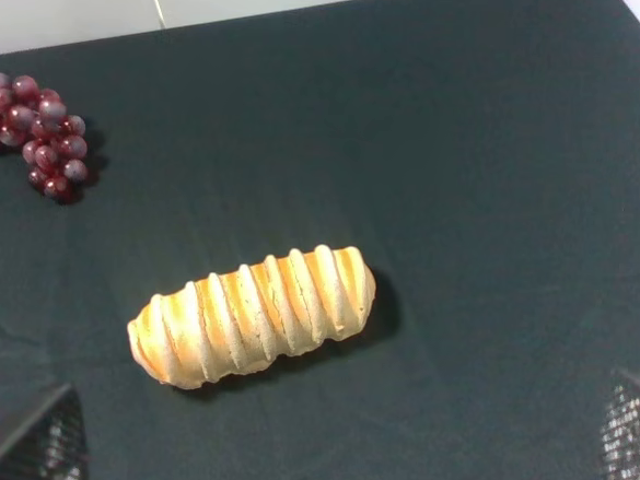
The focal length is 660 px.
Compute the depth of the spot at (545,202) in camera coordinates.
48.6 cm
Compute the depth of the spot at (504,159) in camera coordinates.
51.6 cm
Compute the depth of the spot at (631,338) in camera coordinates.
41.3 cm
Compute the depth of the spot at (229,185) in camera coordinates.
51.3 cm
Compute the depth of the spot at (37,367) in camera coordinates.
42.0 cm
